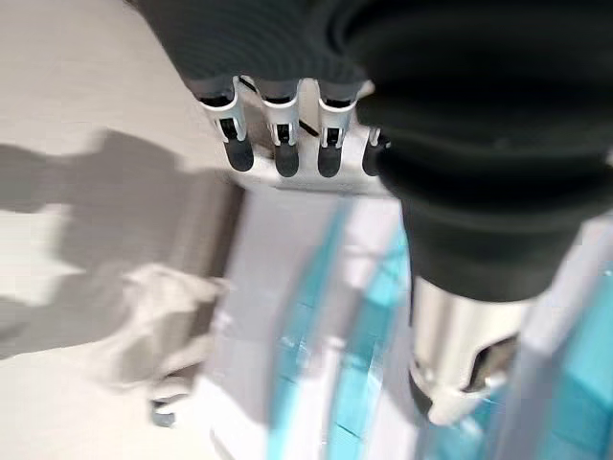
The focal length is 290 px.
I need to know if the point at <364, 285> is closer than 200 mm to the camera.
no
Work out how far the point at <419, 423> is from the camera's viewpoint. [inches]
11.6 in
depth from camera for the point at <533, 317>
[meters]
0.254 m
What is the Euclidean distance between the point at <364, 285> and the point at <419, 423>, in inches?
6.2 in
